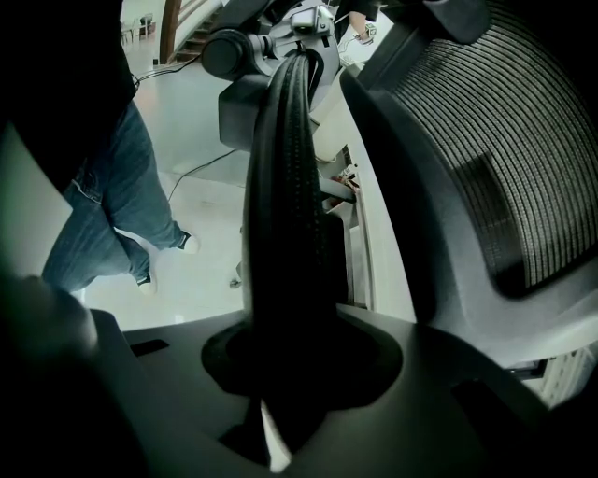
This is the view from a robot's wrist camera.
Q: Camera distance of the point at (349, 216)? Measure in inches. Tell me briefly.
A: The estimated depth of the point at (349, 216) from the camera is 37.3 inches.
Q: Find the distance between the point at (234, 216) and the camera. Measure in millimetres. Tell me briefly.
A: The distance between the lens and the point at (234, 216) is 1029 millimetres.
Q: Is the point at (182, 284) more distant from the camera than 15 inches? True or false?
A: true
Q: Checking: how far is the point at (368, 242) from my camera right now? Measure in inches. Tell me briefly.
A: The point at (368, 242) sits 22.8 inches from the camera.
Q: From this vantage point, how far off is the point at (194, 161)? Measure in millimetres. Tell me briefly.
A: The point at (194, 161) has a depth from the camera of 673 millimetres.
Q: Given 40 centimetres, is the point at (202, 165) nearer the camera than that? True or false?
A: false
